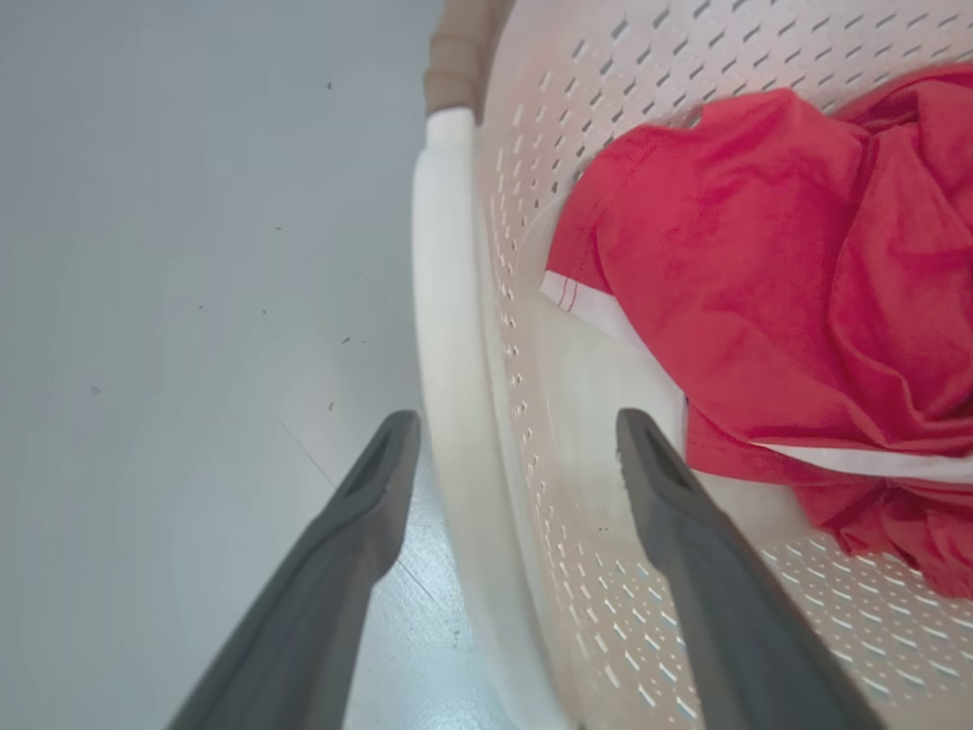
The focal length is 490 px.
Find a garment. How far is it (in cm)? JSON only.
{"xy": [882, 270], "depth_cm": 18.4}
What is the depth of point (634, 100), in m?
0.170
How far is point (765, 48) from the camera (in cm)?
16.5
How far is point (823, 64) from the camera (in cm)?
17.8
